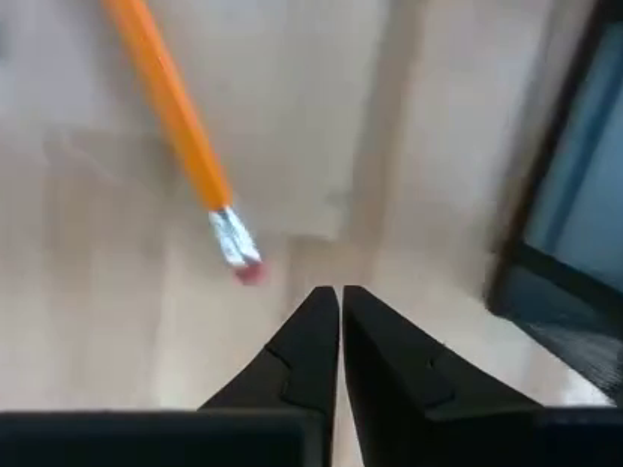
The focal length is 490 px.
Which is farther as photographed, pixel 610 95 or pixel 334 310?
pixel 610 95

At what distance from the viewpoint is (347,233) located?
0.130 metres

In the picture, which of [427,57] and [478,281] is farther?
[478,281]

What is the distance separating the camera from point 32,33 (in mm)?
100

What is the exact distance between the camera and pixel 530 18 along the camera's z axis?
0.405 feet

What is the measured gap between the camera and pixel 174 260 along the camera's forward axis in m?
0.122

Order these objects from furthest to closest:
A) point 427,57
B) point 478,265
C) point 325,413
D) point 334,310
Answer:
point 478,265 → point 427,57 → point 334,310 → point 325,413

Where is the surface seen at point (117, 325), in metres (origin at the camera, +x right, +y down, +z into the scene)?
(-0.049, 0.023, 0.123)

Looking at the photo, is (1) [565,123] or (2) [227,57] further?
(1) [565,123]

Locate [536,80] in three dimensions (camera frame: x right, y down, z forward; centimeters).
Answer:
(5.9, -4.0, 12.9)

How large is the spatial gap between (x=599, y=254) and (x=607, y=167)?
27 millimetres

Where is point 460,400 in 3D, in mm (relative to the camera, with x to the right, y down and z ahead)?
(19, 21, 62)

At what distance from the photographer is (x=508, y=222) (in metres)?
0.140

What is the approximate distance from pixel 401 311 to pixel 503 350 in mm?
39

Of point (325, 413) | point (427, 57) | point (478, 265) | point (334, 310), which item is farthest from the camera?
point (478, 265)

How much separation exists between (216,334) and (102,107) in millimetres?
63

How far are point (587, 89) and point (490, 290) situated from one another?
0.200 ft

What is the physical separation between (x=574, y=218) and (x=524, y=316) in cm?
3.2

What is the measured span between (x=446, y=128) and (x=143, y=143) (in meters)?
0.075

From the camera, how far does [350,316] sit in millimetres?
92

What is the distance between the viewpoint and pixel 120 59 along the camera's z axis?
106mm

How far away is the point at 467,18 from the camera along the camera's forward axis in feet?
0.393

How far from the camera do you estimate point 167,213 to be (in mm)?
118
